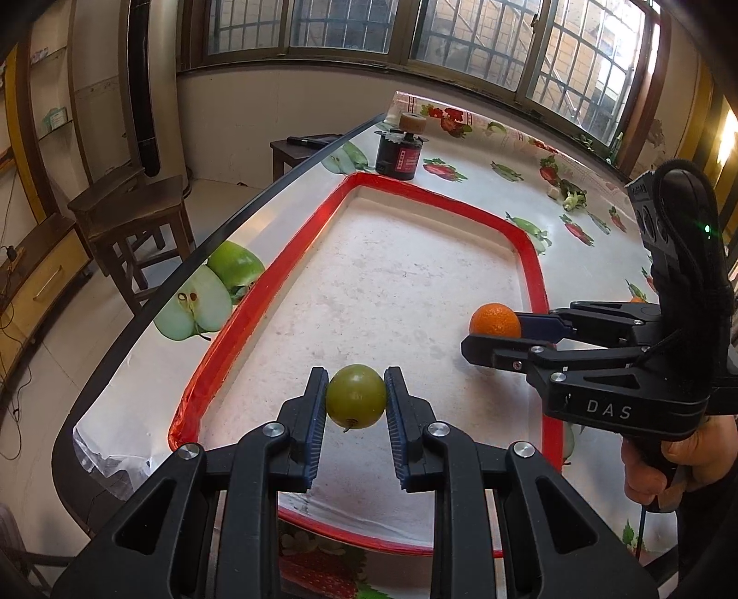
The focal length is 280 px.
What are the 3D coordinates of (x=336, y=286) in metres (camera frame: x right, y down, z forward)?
(-0.013, -0.012, 0.213)

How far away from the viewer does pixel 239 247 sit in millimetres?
202

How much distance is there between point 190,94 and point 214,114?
0.263m

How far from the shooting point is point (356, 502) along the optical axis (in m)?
0.120

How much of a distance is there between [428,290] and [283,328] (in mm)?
117

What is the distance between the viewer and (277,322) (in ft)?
0.605

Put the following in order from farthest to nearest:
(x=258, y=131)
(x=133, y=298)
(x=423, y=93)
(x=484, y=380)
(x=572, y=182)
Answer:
(x=258, y=131) → (x=423, y=93) → (x=133, y=298) → (x=572, y=182) → (x=484, y=380)

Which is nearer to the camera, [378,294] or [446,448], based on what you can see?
[446,448]

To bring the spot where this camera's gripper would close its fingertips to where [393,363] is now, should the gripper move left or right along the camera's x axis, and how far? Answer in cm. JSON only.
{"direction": "right", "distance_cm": 2.5}

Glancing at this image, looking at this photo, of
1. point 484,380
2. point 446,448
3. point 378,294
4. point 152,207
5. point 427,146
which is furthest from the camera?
point 152,207

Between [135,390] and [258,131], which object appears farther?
[258,131]

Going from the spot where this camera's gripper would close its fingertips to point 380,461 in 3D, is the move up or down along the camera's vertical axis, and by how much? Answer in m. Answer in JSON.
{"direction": "down", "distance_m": 0.051}

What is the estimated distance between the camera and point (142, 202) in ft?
2.441

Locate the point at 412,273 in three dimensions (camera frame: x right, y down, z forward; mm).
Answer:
(48, -25, 234)

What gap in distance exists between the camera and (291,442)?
74mm

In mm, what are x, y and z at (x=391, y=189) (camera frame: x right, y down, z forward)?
(40, -122, 290)

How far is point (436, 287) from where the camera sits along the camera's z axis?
0.745 feet

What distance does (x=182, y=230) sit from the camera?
32.21 inches

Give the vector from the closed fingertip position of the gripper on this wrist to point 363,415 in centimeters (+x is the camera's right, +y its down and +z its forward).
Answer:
(0.4, 1.0, -2.5)

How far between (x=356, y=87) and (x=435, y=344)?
1.427m

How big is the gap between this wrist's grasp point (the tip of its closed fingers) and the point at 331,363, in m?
0.043

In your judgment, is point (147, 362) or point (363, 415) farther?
point (147, 362)

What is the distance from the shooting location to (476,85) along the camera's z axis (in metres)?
0.998

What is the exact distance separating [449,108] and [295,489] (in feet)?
2.067

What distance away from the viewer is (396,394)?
9.9 cm

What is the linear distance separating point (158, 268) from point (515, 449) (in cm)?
151.0

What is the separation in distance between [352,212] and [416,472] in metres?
0.260
